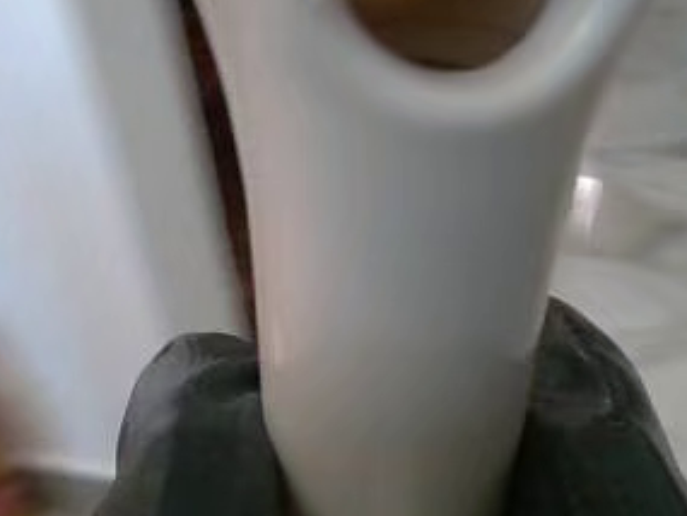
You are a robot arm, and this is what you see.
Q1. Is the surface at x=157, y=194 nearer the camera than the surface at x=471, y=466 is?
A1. No

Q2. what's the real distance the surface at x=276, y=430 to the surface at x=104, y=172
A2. 37.0 inches

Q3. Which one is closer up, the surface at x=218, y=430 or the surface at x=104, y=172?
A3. The surface at x=218, y=430

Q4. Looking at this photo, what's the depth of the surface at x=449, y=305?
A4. 2.6 inches

